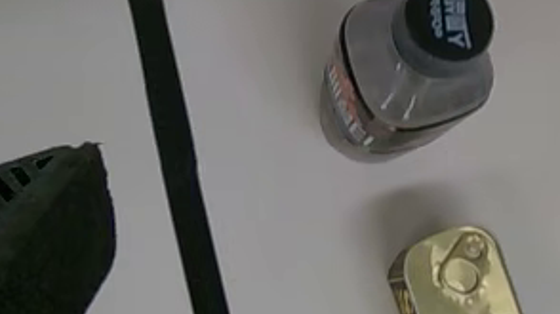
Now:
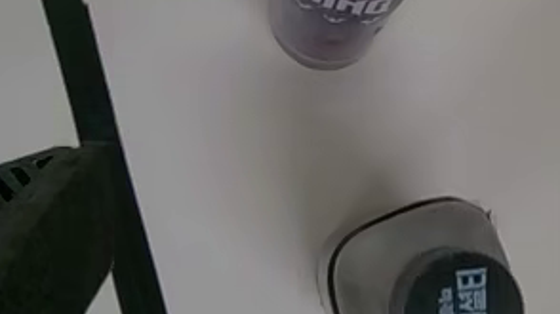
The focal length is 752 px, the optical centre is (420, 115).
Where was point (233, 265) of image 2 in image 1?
[248, 97]
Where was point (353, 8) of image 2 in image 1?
out of view
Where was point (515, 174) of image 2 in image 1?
hidden
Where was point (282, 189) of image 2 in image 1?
[292, 40]
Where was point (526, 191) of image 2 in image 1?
[496, 61]
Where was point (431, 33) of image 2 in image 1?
out of view
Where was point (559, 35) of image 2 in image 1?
out of view
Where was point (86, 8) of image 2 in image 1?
out of view
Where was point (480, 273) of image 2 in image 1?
out of view
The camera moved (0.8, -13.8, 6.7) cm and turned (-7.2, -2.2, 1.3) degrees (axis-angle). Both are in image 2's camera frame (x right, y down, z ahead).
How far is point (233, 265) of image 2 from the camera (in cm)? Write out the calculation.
Same point in image 1: (248, 97)
Lens distortion: small
Without the rotation = (248, 97) rotated by (7.2, 2.2, -1.3) degrees = (275, 6)
Disparity in y = 6 − 265 = -259 px
Pixels from centre = 6 − 115 = -109 px
Depth = (focal length × move down − pixels from centre × move ahead) / disparity = (752 × (-13.8) − (-109) × 6.7) / (-259) = (-10377.6 − (-730.3)) / (-259) = -9647.3 / (-259) = 37.2 cm
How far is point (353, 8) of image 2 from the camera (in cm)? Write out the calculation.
Same point in image 1: out of view, so can't triangulate
Depth ≈ 27.3 cm
